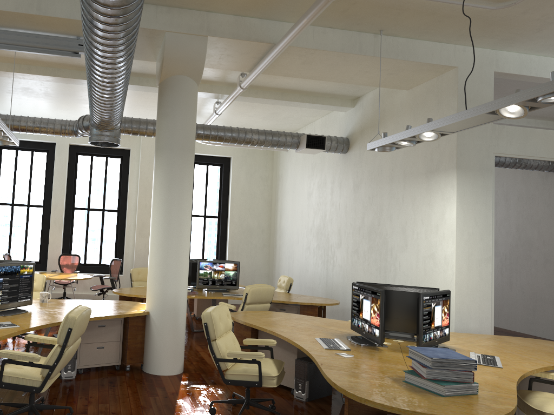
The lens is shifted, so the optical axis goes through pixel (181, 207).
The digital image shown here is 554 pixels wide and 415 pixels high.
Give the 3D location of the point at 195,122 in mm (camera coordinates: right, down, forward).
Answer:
(178, -1088, 6164)

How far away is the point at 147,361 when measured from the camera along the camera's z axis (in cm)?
588

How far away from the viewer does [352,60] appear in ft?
20.8

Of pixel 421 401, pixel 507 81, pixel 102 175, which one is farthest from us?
pixel 102 175

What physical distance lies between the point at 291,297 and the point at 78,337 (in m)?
5.15

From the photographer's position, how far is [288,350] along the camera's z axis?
5.40m

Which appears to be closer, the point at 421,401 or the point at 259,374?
the point at 421,401

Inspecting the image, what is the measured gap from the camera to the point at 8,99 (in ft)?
33.6

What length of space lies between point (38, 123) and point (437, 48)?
6.52 meters

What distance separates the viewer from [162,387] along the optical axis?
210 inches

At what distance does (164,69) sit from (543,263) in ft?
30.6

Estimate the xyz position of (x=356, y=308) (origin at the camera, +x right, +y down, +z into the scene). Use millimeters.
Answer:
(1823, 1047, 4980)

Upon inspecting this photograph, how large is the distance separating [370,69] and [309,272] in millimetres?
5079

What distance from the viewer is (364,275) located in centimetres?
829

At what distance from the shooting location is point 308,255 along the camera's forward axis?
10600 millimetres

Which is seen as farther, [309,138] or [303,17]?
[309,138]

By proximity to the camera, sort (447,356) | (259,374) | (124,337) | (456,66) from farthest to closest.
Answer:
(456,66) → (124,337) → (259,374) → (447,356)

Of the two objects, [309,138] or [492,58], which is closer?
[492,58]

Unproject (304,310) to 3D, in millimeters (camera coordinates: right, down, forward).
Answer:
(2016, 1687, 7853)

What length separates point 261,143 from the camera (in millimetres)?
8869

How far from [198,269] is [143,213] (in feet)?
13.1

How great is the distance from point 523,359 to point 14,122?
8089 mm

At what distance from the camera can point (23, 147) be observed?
40.4 feet
